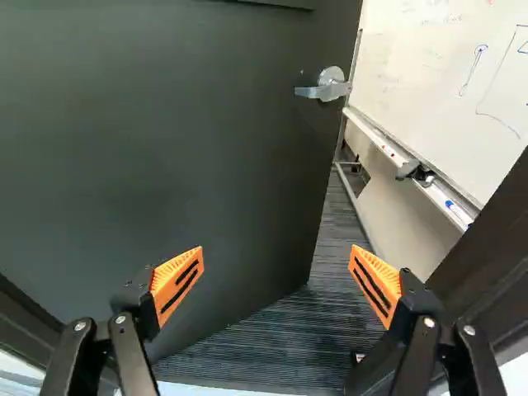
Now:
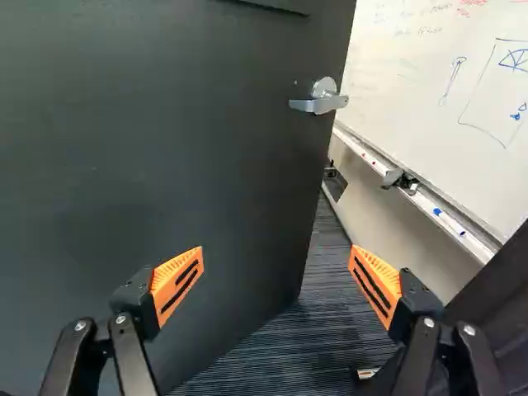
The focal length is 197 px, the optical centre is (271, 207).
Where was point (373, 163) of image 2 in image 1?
[391, 155]
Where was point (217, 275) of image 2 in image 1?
[228, 247]
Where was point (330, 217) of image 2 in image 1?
[350, 211]
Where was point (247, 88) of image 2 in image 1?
[257, 78]
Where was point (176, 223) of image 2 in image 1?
[194, 193]
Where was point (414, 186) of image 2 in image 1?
[430, 178]
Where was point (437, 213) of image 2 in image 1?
[449, 205]
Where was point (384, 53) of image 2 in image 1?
[411, 42]
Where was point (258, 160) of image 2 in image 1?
[267, 143]
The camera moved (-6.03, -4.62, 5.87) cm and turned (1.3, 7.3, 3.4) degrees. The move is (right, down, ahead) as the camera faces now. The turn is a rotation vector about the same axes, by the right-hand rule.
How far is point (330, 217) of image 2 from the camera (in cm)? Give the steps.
Match in image 1: (350, 211)
Lens distortion: small
Without the rotation = (350, 211) rotated by (-1.3, -7.3, -3.4) degrees = (322, 211)
Shift in x = 322 - 330 = -8 px, too small to triangulate
Depth ≈ 170.2 cm
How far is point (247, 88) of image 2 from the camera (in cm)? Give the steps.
Match in image 1: (257, 78)
Lens distortion: small
Without the rotation = (257, 78) rotated by (-1.3, -7.3, -3.4) degrees = (224, 84)
Shift in x = 224 - 247 = -23 px
Pixels from centre = 224 - 271 = -47 px
Depth = (focal length × move right - pixels from centre × move ahead) / shift = (197 × (-6.03) - (-47) × 5.87) / (-23) = (-1187.91 - (-275.89)) / (-23) = -912.02 / (-23) = 39.7 cm
